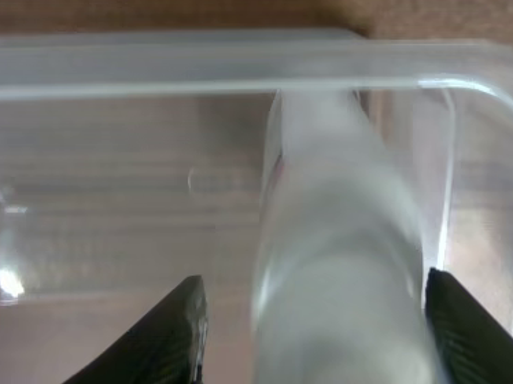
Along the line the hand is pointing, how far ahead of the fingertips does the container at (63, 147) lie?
about 8.2cm

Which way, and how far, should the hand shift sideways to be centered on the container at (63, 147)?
9.2cm left

